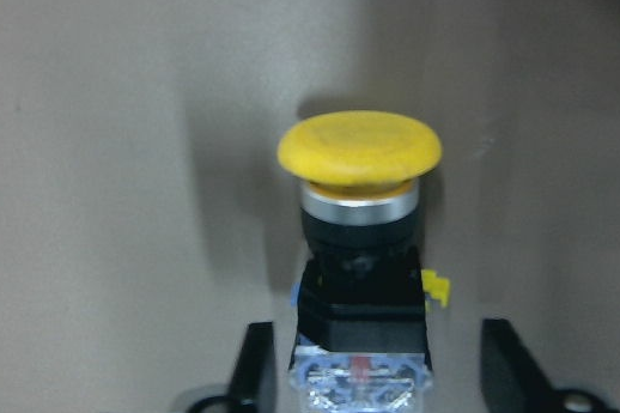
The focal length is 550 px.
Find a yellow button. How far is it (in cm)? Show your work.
Location: (351, 147)
Edge pixels: (278, 149), (441, 149)
Span in pixels = 441 - 278 = 163 px
Actual span: about 3.9 cm
Distance from the camera = focal length * actual span / span in pixels = 550 * 3.9 / 163 = 13.2 cm
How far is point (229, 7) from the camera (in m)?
0.14
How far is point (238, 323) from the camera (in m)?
0.17
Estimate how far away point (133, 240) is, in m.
0.17
